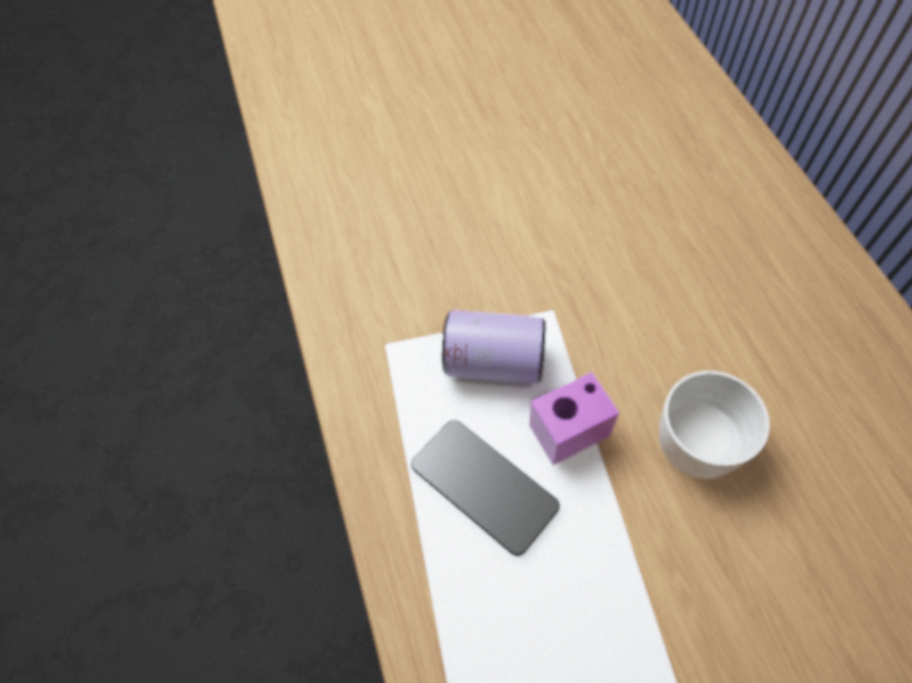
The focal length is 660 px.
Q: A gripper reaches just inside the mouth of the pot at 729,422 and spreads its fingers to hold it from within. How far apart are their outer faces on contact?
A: 4 inches
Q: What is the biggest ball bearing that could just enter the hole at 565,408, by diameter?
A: 1 inch
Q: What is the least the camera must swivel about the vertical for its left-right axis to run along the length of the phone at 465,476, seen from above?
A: 42 degrees
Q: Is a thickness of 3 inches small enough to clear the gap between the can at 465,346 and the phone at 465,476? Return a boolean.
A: False
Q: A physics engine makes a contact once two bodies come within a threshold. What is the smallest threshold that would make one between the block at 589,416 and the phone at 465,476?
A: 1 inch
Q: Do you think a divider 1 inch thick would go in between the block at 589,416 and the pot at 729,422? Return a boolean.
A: True
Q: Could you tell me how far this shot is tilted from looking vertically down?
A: 31 degrees
